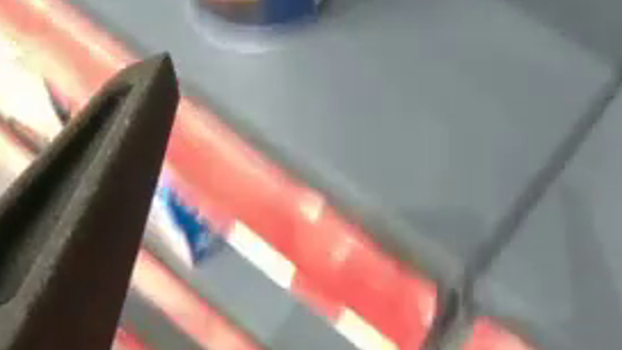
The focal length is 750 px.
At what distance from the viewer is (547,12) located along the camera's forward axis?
1.087 feet

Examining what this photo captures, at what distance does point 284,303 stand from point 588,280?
0.47 m

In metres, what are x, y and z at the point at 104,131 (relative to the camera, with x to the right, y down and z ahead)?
(-0.027, -0.006, 0.109)

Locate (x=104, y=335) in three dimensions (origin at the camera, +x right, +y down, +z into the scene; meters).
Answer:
(-0.025, 0.019, 0.101)

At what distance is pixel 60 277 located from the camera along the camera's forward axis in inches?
3.50

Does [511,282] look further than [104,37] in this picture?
No

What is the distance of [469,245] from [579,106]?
0.267ft

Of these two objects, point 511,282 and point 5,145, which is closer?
point 511,282

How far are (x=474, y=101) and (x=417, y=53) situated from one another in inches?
1.35

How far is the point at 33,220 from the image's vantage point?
0.10 metres

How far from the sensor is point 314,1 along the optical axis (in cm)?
32.3

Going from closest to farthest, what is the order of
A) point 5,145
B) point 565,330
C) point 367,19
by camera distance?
point 565,330
point 367,19
point 5,145

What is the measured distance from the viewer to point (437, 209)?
11.25 inches

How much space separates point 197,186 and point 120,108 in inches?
8.92

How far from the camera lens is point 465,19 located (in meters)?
0.33

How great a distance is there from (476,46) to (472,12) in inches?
0.77

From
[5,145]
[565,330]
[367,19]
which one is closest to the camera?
[565,330]

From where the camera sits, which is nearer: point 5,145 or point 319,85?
point 319,85

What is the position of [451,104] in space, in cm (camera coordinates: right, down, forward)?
(6.0, -2.9, 30.9)

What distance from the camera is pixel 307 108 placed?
1.029 ft

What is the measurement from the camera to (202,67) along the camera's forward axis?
0.33 m

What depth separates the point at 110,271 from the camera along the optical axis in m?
0.10

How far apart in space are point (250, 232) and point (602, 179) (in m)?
0.15
